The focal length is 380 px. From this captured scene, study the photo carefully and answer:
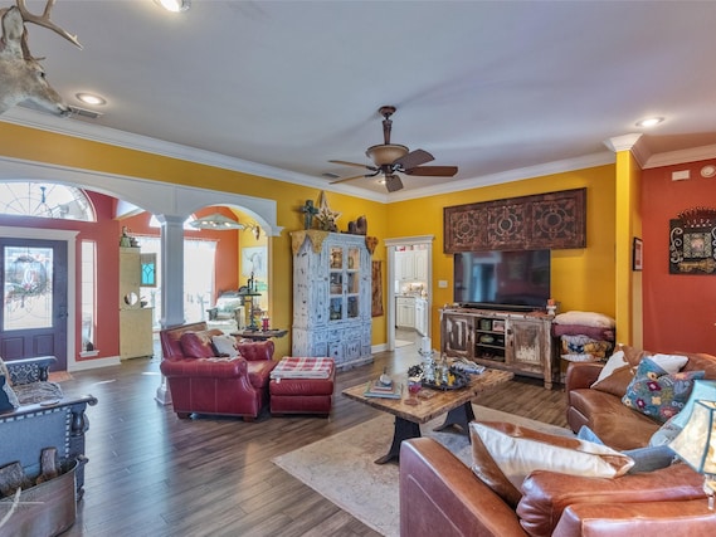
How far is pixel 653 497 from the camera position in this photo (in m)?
1.17

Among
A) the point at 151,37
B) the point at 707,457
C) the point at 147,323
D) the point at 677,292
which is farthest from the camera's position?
the point at 147,323

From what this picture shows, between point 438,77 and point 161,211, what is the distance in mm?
3161

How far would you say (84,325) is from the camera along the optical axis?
568cm

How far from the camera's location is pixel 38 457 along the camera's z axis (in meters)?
2.10

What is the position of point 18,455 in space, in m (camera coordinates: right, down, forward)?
(-1.90, 1.05, 2.02)

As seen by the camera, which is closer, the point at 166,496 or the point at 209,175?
the point at 166,496

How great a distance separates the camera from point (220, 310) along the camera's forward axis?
314 inches

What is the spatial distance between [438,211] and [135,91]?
4596 millimetres

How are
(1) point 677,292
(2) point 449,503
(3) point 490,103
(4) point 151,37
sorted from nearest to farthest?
1. (2) point 449,503
2. (4) point 151,37
3. (3) point 490,103
4. (1) point 677,292

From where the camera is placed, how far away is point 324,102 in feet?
10.3

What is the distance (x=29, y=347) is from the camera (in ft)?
16.7

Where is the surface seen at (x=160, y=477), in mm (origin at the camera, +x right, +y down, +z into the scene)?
(-1399, 1476, 2602)

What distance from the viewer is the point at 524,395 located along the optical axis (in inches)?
176

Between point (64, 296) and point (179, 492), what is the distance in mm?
4454

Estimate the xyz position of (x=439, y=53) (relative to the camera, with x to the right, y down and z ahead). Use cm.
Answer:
(53, -139, 246)

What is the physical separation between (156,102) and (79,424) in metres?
2.52

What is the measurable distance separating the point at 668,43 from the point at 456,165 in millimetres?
2702

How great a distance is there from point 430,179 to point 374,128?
2209mm

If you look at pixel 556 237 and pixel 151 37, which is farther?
pixel 556 237

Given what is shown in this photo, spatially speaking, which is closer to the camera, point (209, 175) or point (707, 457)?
point (707, 457)

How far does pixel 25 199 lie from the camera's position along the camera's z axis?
16.8 feet

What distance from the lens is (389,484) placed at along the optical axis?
257 cm
